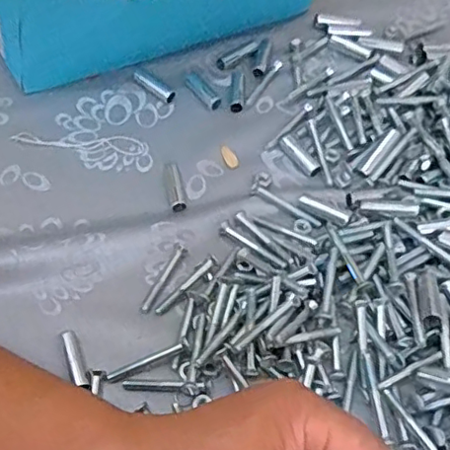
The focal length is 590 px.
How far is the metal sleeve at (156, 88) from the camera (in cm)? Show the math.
Endpoints: (134, 71), (173, 100)
Actual span ≈ 4.1 cm
Apparent span = sqrt((173 - 134)^2 + (100 - 71)^2) = 49 px
Distance from the camera = focal length * actual span / apparent span = 590 * 4.1 / 49 = 49.4 cm
